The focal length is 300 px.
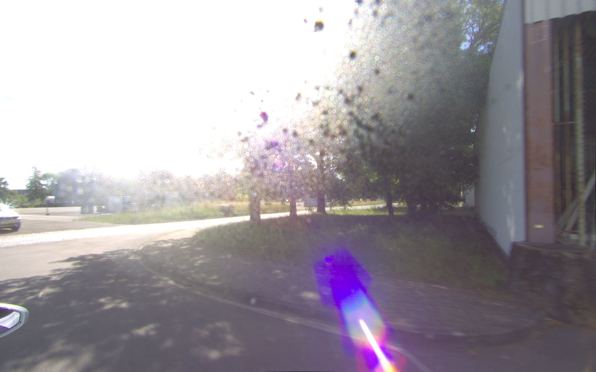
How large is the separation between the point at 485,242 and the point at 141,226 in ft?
58.3

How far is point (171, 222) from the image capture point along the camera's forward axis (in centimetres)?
2159

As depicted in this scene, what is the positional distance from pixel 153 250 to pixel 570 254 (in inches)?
349

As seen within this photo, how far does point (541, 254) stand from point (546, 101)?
2.28 meters

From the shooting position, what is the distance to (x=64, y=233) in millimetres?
14697

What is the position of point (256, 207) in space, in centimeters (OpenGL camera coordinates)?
(-199, -75, -1457)

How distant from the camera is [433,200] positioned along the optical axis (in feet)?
49.3

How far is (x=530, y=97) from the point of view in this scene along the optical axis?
4.57 metres

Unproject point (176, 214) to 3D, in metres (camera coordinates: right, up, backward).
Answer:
(-10.26, -1.87, -25.64)

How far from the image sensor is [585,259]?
3457 mm

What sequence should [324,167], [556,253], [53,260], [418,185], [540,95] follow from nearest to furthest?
[556,253] → [540,95] → [53,260] → [418,185] → [324,167]

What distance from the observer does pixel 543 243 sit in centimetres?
448

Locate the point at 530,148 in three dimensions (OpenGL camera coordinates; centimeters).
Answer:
(350, 63, -458)

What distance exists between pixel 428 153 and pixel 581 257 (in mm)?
12015

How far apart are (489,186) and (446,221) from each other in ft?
16.4

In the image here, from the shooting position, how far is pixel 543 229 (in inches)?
176

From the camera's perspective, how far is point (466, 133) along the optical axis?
16027mm

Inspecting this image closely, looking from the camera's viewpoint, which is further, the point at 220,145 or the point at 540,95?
the point at 220,145

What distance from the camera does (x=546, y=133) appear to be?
14.7 ft

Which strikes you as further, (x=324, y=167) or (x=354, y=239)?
(x=324, y=167)

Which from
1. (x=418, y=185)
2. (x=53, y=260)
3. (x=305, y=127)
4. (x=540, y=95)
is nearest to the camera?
(x=540, y=95)

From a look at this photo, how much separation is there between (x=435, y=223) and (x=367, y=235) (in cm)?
665

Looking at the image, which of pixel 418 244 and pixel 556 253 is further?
pixel 418 244
